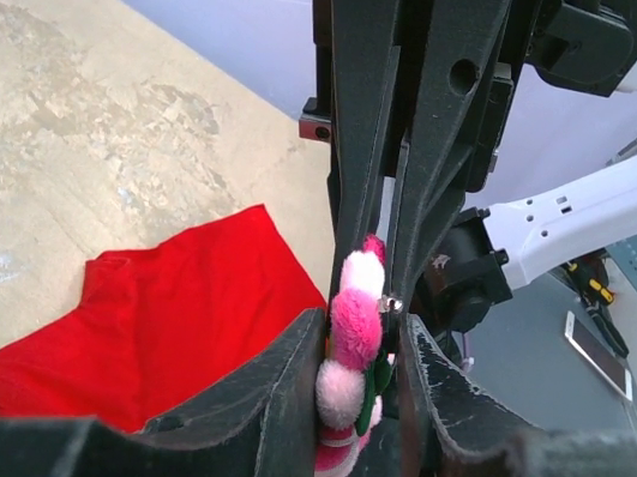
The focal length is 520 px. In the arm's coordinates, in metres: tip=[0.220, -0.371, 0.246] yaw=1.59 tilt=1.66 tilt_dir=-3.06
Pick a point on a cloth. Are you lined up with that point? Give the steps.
Cloth: at (191, 301)
Where the gripper would land if lowered vertically: (361, 322)
Offset right in the picture ≈ 0.001 m
Offset up in the picture ≈ 0.166 m
Picture right, in the arm's axes = (cos(yaw), sin(yaw)) = (cos(1.59), sin(1.59)) = (-0.019, 1.000)
Picture up, in the arm's axes = (-sin(yaw), cos(yaw)) = (-1.000, -0.019)
Move = offset right · picture right + offset up · picture up = 0.001 · (-0.019, 1.000) + 0.166 · (-1.000, -0.019) = (-0.166, -0.002) m
Target = tip + move = (0.220, -0.371) + (-0.166, -0.002) = (0.054, -0.373) m
Distance to move = √((-0.166)² + (-0.002)²) = 0.166 m
Lined up (within 0.02 m)? 0.166 ≥ 0.02, so no
